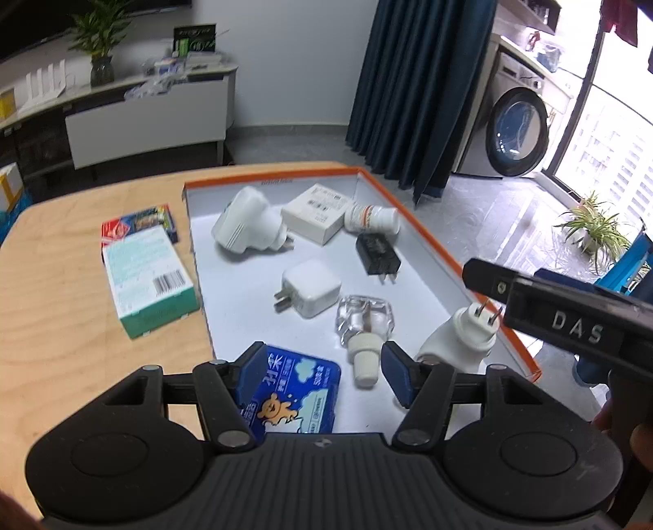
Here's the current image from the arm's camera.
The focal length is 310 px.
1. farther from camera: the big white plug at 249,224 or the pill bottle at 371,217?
pill bottle
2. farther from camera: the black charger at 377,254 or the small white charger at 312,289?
black charger
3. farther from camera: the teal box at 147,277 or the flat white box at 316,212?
flat white box
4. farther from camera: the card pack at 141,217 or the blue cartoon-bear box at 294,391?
card pack
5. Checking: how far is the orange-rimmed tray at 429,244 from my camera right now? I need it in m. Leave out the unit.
0.309
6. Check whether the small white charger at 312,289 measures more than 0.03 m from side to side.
yes
